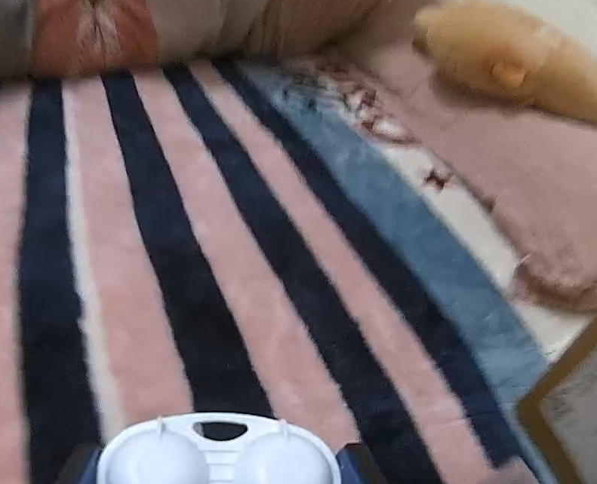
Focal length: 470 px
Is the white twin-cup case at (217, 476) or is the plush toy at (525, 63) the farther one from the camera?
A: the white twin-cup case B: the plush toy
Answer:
B
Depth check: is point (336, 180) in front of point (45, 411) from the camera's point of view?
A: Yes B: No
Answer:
B
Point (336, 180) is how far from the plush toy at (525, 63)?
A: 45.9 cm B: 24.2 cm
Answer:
B
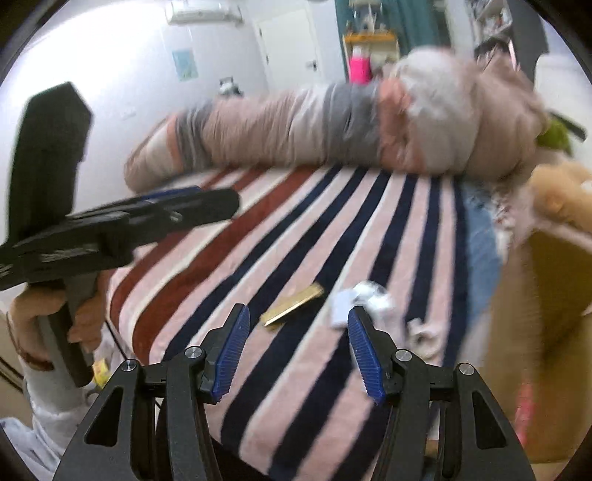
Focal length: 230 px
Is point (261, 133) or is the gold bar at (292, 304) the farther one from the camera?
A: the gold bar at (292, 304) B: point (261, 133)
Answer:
B
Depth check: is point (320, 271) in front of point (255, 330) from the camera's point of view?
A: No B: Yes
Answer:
A
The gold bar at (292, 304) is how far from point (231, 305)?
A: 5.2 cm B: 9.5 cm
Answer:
B
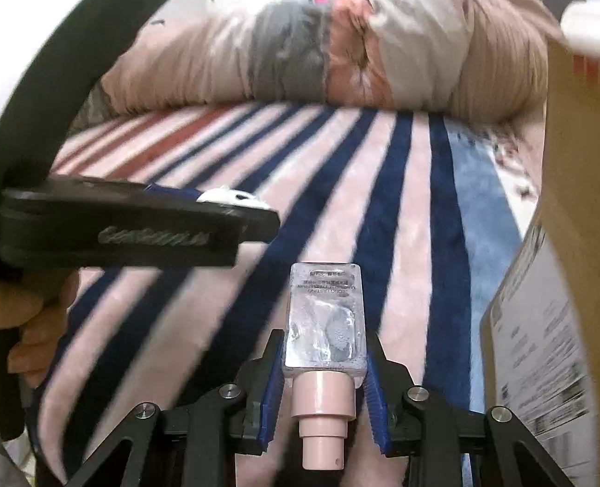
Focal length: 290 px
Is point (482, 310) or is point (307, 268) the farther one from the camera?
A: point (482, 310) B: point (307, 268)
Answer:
A
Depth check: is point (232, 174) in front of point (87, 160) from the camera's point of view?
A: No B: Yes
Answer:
B
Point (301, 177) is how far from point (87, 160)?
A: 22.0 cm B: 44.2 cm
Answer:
B
